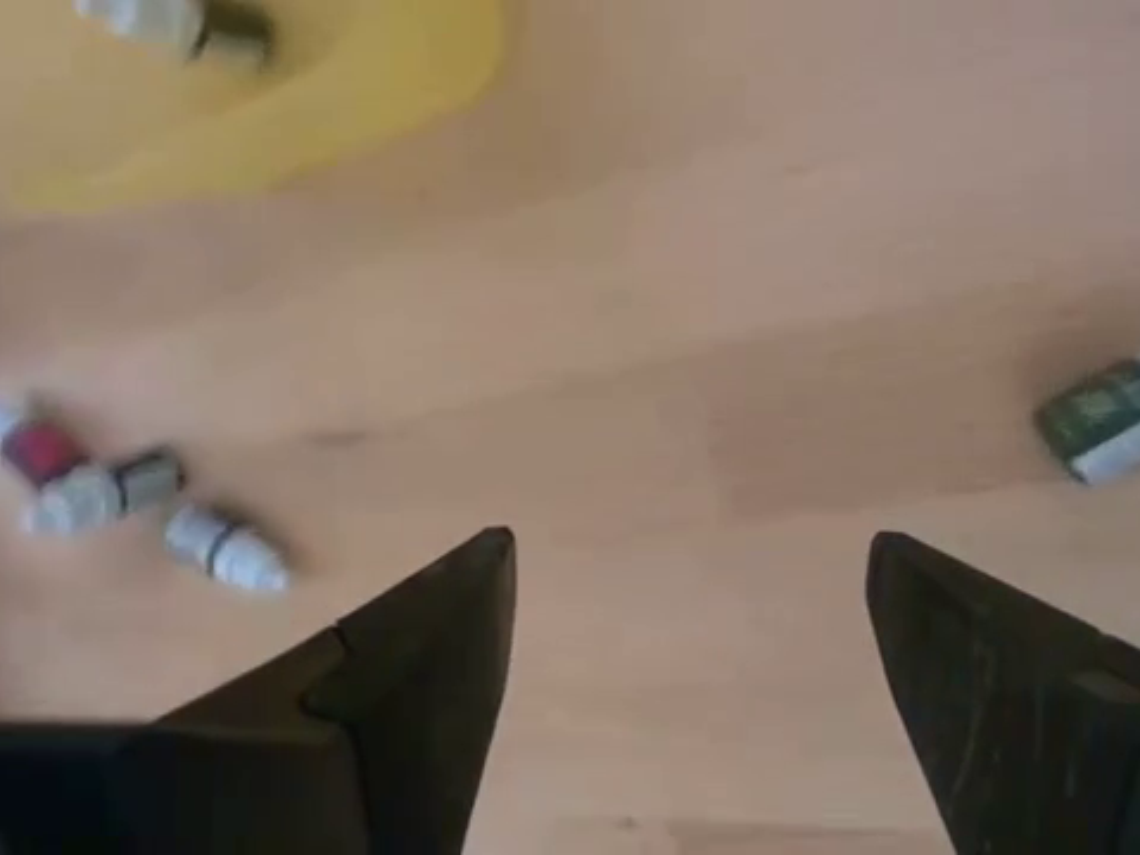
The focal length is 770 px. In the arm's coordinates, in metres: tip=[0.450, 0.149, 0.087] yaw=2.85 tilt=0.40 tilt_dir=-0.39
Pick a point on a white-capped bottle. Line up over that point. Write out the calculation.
White-capped bottle: at (1131, 412)
Spot straight below the gripper: (817, 389)
Error right in the image ≈ 0.066 m
Error up in the image ≈ 0.004 m
Image right, in the arm's axes = (cos(yaw), sin(yaw)) = (cos(2.85), sin(2.85)) = (-0.958, 0.287)
Image up, in the arm's axes = (-sin(yaw), cos(yaw)) = (-0.287, -0.958)
Move = error right × image right + error up × image up = 0.066 × (-0.958, 0.287) + 0.004 × (-0.287, -0.958) = (-0.064, 0.015) m
Target = tip + move = (0.450, 0.149) + (-0.064, 0.015) = (0.386, 0.164) m
Distance to move = √((-0.064)² + 0.015²) = 0.066 m
Lined up before the move (within 0.02 m)? 0.066 ≥ 0.02, so no
